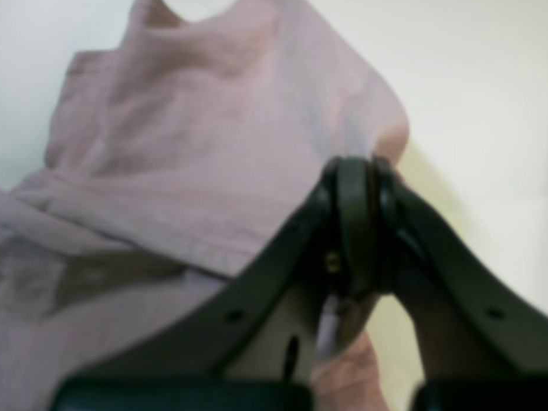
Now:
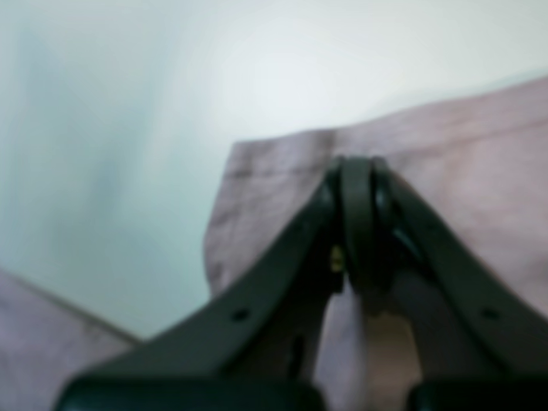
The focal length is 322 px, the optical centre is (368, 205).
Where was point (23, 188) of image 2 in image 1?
out of view
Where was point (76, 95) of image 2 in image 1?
[19, 90]
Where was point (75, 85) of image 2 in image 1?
[19, 83]
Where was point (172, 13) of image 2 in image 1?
[102, 38]
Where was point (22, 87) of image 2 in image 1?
out of view
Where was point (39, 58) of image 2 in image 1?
out of view
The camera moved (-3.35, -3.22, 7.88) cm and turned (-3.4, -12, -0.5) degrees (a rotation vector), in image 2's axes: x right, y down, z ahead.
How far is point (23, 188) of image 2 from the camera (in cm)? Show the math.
Same point in image 1: out of view, so can't triangulate
Depth by eye ≈ 14.5 cm
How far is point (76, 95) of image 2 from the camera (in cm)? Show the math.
Same point in image 1: (19, 90)
Lens distortion: too large to triangulate
Depth by eye ≈ 14.0 cm
